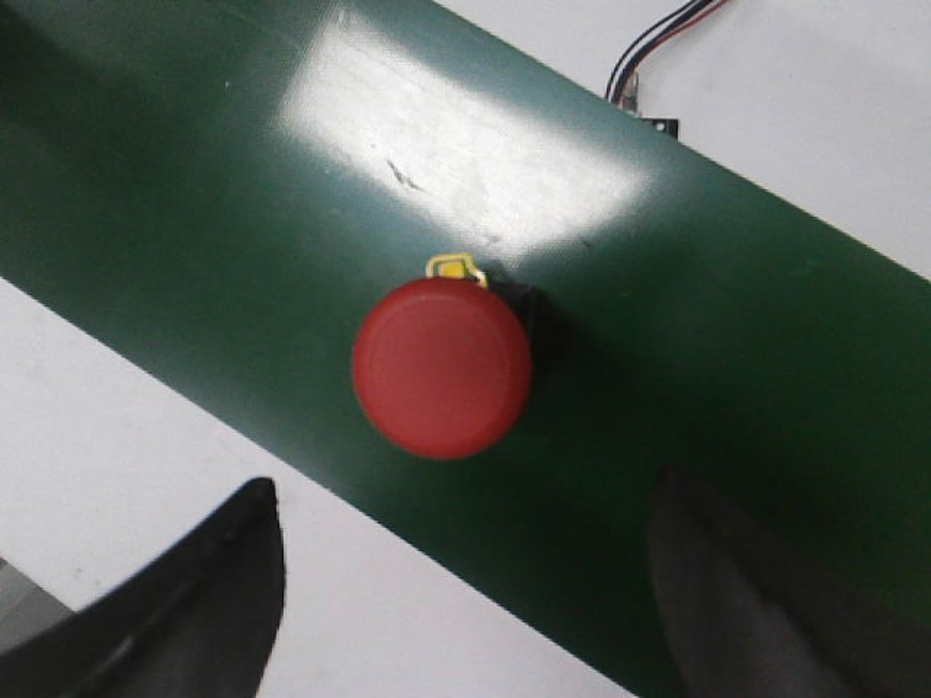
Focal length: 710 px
Operator: I'm about to grab the red button. How wide is it?
A) 2.0 cm
B) 3.5 cm
Robot: B)
